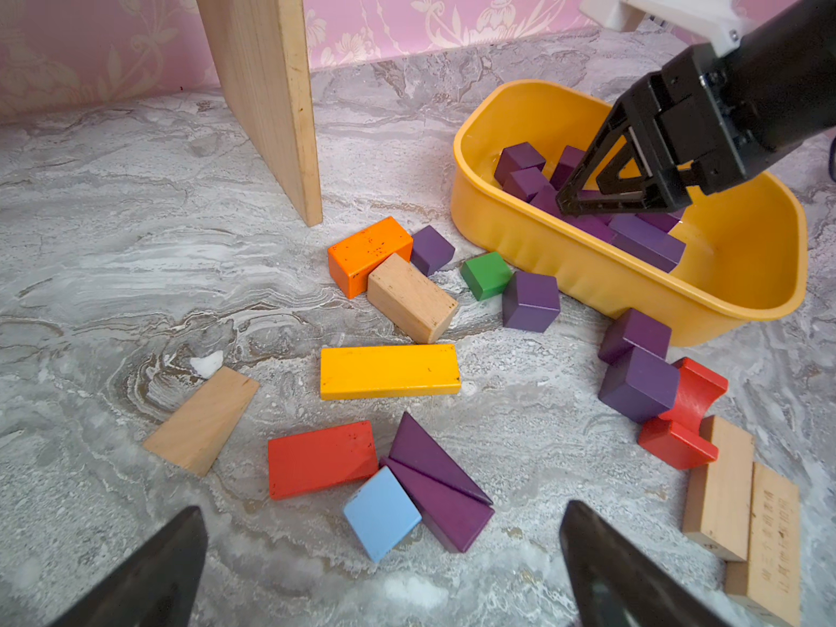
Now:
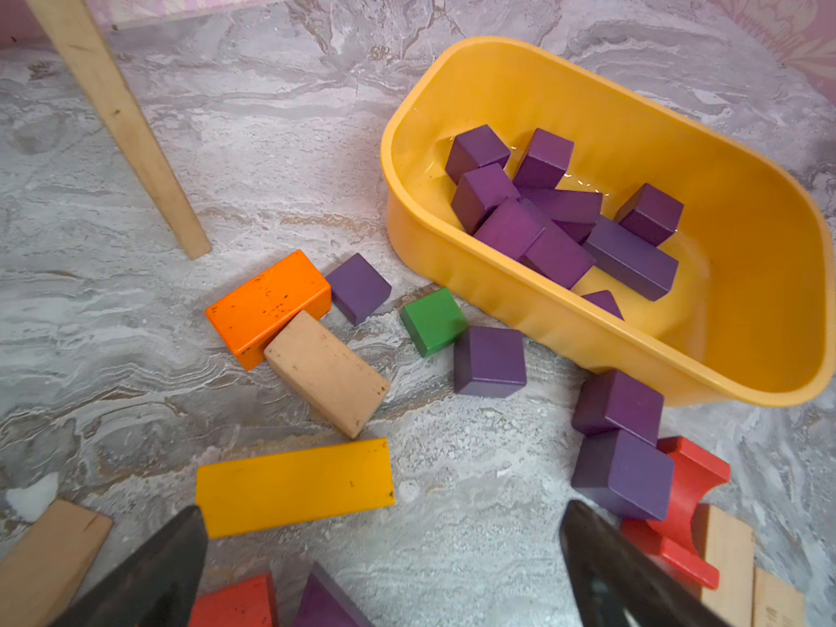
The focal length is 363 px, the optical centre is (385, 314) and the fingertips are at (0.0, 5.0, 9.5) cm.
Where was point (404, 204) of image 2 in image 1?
[471, 178]
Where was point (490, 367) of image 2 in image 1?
[532, 299]
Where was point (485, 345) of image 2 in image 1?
[528, 284]
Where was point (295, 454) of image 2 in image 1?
[388, 347]
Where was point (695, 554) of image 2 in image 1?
[700, 437]
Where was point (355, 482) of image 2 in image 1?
[431, 368]
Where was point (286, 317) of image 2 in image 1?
[383, 256]
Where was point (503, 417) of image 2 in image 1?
[541, 346]
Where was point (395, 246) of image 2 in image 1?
[457, 223]
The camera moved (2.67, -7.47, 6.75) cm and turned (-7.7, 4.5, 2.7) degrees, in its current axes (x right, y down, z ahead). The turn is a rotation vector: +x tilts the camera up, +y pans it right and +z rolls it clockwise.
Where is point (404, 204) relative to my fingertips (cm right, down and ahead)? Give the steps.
In image 1: (471, 178)
Lens distortion: small, but non-square pixels can throw off triangulation
Depth ≈ 17.6 cm
Right of the camera ≈ 1.0 cm
Down from the camera ≈ -5.0 cm
From the fingertips = (right, down, depth) − fingertips = (1.0, -5.0, 17.6) − (0.0, 5.0, 9.5) = (1.0, -10.0, 8.1) cm
Between the fingers? no
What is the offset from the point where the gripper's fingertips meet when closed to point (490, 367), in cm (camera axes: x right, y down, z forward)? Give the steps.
In image 1: (532, 299)
Lens distortion: small
Corrected for the turn = (532, 299) rotated by (7.7, -4.5, -2.7) degrees = (500, 244)
Shift in y = 244 − 367 = -123 px
Pixels from centre = 244 − 314 = -70 px
Depth = (focal length × move down − pixels from centre × move ahead) / shift = (363 × (-7.47) − (-70) × 6.75) / (-123) = (-2711.61 − (-472.5)) / (-123) = -2239.11 / (-123) = 18.2 cm
Right of the camera ≈ 5.3 cm
Down from the camera ≈ 2.5 cm
From the fingertips = (right, down, depth) − fingertips = (5.3, 2.5, 18.2) − (0.0, 5.0, 9.5) = (5.3, -2.5, 8.7) cm
Between the fingers? no
